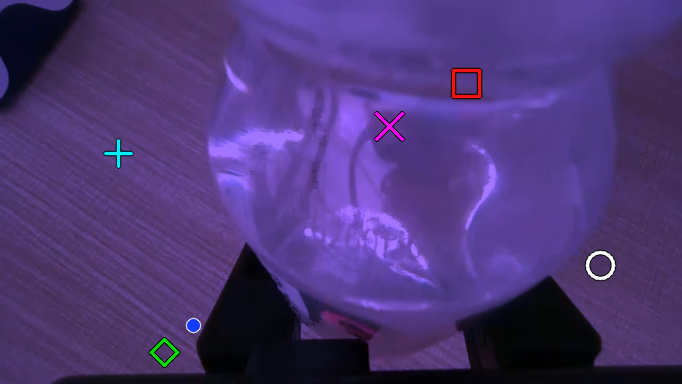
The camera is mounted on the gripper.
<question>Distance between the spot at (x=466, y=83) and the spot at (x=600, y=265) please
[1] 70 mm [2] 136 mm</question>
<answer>[2] 136 mm</answer>
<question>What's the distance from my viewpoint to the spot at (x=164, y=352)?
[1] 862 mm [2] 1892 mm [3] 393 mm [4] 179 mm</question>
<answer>[4] 179 mm</answer>
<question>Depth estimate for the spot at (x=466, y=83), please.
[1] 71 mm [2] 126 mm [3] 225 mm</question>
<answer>[3] 225 mm</answer>
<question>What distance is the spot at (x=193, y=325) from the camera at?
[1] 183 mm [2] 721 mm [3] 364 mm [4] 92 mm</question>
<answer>[1] 183 mm</answer>
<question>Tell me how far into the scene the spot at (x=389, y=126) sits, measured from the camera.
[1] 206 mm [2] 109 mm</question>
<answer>[1] 206 mm</answer>
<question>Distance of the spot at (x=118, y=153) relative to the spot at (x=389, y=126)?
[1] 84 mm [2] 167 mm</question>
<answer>[2] 167 mm</answer>
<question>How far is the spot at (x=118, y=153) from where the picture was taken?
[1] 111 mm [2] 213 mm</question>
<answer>[2] 213 mm</answer>
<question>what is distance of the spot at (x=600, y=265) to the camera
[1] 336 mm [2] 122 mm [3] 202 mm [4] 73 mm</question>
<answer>[3] 202 mm</answer>
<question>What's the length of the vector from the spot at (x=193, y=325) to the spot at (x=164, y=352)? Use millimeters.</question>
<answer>19 mm</answer>
